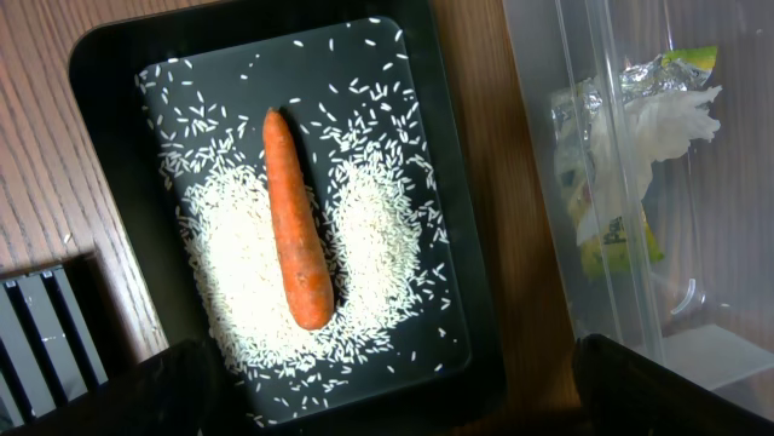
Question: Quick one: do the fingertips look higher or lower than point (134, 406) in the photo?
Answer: higher

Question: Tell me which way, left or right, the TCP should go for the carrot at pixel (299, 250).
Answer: left

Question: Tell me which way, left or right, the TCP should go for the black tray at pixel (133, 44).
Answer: left

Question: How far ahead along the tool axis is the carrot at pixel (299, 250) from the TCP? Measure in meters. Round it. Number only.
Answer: 0.14

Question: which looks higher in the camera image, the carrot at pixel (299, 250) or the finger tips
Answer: the carrot at pixel (299, 250)

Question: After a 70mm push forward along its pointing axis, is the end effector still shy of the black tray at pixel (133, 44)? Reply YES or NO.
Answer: YES

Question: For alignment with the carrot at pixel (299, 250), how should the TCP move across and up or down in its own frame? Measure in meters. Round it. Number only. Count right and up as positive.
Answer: [-0.05, -0.05]

